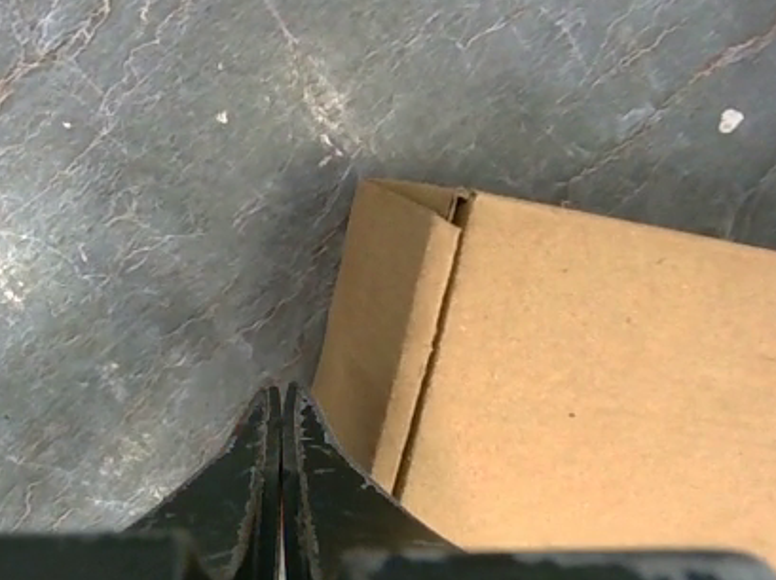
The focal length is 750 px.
Side of the plain brown cardboard paper box at (556, 378) with respect to the end effector: left or right? Right.
